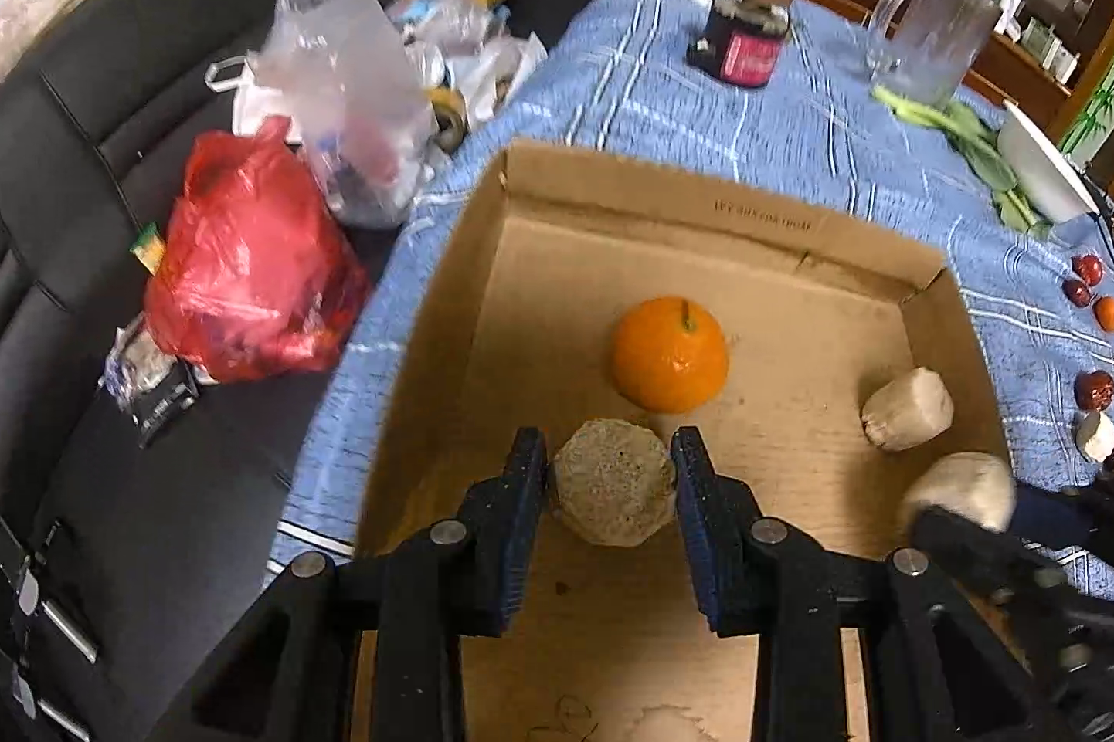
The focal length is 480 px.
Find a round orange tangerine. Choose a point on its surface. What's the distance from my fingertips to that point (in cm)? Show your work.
Where the fingertips would meet: pixel (608, 441), depth ~ 13.1 cm
Round orange tangerine: pixel (670, 355), depth ~ 13.3 cm
Forward = object depth - fingertip depth = 13.3 - 13.1 = 0.2 cm
Right of the fingertips ~ 1.7 cm
Down from the fingertips ~ -2.4 cm
Distance = sqrt(forward**2 + right**2 + down**2) = sqrt(0.2**2 + 1.7**2 + (-2.4)**2) = 2.9 cm
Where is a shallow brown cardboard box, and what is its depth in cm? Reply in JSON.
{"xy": [765, 260], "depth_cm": 19.2}
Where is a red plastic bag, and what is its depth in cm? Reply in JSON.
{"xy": [248, 276], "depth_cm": 36.6}
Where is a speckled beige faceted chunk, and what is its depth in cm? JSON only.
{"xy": [615, 482], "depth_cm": 10.6}
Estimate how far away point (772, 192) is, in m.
0.170
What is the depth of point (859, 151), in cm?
27.6
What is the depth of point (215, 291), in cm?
34.5
